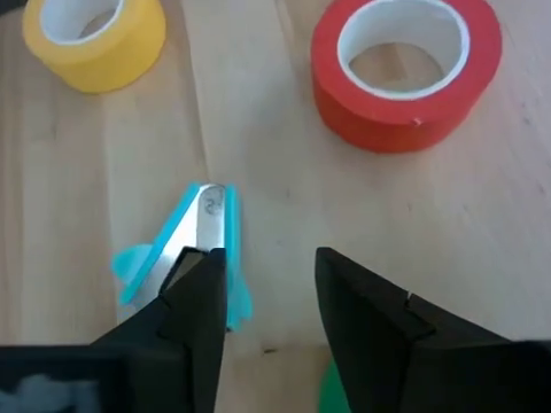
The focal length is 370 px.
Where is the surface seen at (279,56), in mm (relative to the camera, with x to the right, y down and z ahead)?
(1, -66, 165)

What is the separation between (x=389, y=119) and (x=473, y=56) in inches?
1.34

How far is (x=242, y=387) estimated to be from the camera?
0.428ft

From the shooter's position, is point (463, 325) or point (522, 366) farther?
point (463, 325)

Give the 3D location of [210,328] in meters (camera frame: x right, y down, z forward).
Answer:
(-0.013, 0.025, 0.075)

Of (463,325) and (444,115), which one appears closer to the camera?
(463,325)

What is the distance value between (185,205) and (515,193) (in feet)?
0.385

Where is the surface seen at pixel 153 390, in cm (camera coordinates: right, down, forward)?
(-1.3, 2.0, 4.0)

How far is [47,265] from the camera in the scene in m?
0.152

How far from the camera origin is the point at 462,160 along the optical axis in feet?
0.466

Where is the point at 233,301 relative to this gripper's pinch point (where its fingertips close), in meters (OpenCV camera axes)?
(-0.016, 0.015, 0.020)

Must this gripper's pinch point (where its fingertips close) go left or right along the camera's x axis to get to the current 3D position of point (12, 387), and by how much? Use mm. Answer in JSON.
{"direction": "left", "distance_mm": 25}

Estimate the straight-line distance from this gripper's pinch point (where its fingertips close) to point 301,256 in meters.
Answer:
0.032

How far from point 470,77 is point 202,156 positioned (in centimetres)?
10.1

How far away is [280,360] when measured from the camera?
0.131 m

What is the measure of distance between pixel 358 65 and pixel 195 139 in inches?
2.95

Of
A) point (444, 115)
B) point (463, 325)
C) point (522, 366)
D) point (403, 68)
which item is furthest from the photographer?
point (403, 68)

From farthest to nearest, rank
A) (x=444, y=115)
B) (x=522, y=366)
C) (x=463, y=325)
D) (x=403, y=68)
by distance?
(x=403, y=68) → (x=444, y=115) → (x=463, y=325) → (x=522, y=366)

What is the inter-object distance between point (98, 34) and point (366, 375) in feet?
0.527

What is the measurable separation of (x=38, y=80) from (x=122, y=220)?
0.309 feet

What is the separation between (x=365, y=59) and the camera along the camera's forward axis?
15.9cm

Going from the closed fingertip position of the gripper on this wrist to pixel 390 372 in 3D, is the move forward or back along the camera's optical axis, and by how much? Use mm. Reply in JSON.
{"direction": "back", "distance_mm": 41}

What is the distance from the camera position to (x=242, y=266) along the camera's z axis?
14.2cm

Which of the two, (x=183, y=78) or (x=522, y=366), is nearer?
(x=522, y=366)

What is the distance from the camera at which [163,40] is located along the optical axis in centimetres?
17.5

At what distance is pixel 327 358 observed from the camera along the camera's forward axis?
0.130 m

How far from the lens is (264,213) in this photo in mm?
146
